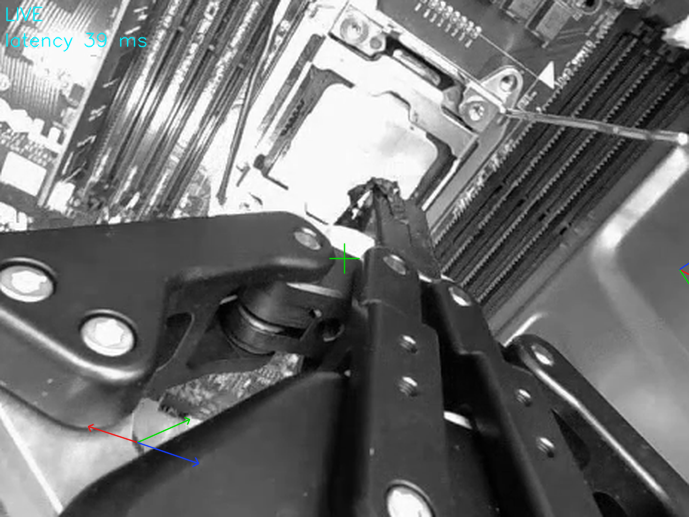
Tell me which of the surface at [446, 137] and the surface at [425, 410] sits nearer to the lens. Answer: the surface at [425, 410]
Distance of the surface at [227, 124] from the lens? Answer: 0.197 m
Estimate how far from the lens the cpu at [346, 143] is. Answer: 0.195 m
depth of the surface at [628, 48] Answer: 0.186 m
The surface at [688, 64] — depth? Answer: 0.177 m
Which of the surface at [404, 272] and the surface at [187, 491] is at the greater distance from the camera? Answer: the surface at [404, 272]
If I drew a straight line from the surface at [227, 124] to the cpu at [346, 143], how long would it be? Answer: 0.040 m
